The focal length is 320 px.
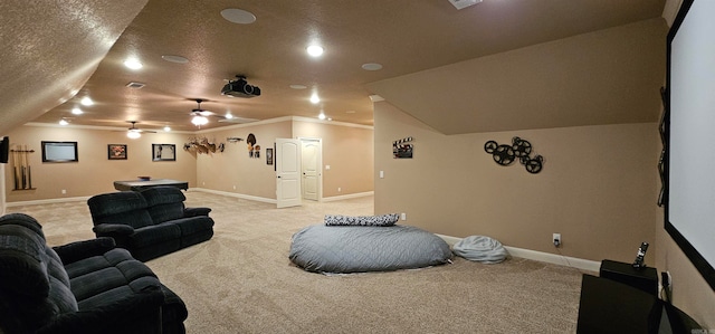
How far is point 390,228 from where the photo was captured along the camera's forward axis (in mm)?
4586

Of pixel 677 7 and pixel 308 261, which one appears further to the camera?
pixel 308 261

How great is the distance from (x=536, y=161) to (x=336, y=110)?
4.46 m

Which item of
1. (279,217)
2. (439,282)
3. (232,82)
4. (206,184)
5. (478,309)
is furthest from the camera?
(206,184)

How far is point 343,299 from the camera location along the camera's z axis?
3.05 metres

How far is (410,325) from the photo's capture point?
2.59 m

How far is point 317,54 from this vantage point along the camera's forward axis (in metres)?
3.47

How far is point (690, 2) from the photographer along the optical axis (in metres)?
1.57

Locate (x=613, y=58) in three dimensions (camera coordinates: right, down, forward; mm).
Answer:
(2448, -1035, 3010)

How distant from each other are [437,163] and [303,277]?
2848mm

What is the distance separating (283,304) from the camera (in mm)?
2979

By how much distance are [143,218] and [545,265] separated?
562cm

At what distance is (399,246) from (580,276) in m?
2.08

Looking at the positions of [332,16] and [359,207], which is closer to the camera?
[332,16]

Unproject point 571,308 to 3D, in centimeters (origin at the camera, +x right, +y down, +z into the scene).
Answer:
(194, 129, 286)

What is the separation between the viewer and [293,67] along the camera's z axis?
158 inches

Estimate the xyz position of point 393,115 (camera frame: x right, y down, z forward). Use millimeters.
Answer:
(659, -933, 5723)

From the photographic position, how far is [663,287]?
7.82ft

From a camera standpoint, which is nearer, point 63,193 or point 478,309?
point 478,309

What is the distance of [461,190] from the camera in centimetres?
496

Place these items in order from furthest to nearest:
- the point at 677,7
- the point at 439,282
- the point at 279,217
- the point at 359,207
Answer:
1. the point at 359,207
2. the point at 279,217
3. the point at 439,282
4. the point at 677,7

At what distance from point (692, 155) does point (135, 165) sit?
45.3 ft

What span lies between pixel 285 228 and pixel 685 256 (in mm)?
5468
